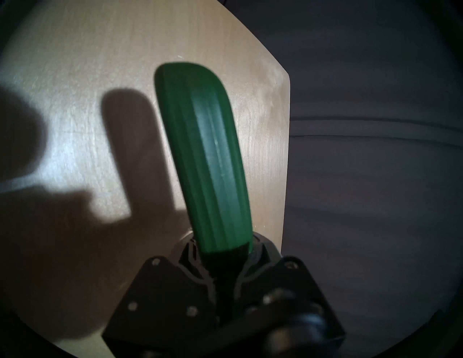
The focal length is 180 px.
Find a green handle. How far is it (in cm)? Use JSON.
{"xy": [193, 102], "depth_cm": 6.0}
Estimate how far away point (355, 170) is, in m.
0.80
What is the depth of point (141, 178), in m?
0.10
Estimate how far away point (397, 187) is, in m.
0.70
